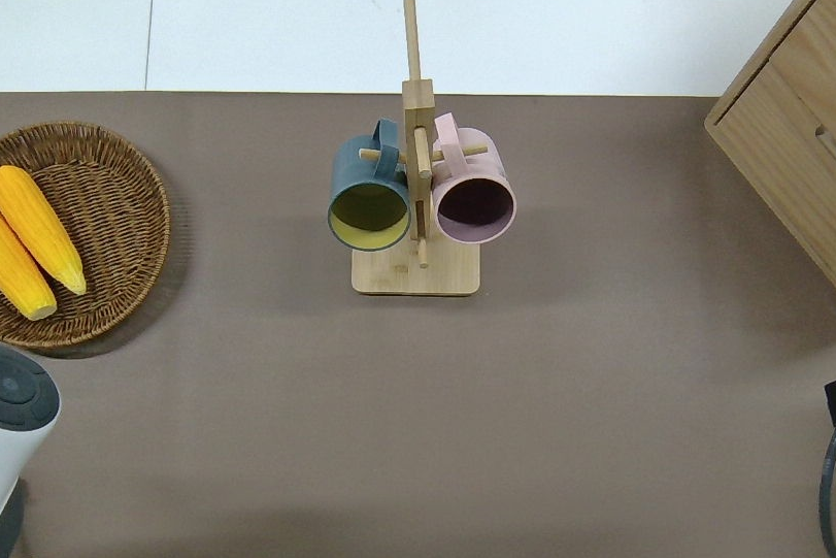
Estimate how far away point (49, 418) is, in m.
0.47
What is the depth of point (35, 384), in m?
0.47
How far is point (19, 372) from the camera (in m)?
0.47
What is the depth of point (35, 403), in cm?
46.4
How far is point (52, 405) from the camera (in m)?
0.47
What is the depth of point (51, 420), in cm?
47.1
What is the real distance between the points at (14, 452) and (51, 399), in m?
0.04
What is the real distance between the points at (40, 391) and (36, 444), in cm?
3.5
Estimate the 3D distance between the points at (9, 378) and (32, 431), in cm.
3.8
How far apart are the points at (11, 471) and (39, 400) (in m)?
0.05
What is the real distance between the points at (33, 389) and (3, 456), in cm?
4.7
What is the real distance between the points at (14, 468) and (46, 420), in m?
0.04
